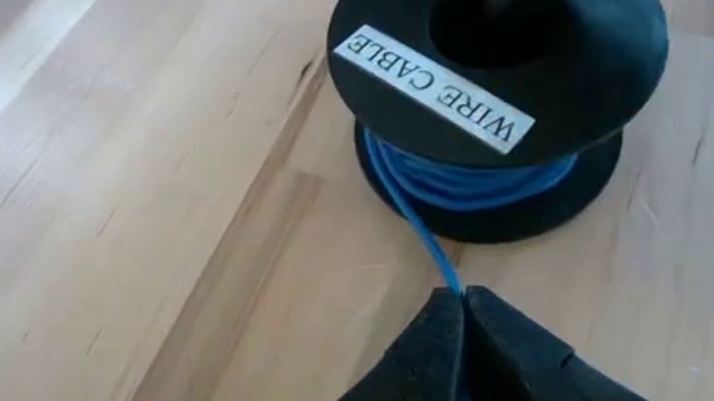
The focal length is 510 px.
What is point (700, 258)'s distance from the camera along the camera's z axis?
10.5 centimetres

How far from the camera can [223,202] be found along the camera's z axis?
0.132m

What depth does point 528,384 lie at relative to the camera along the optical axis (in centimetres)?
6.2

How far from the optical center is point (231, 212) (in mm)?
131

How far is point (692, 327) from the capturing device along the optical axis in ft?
0.324
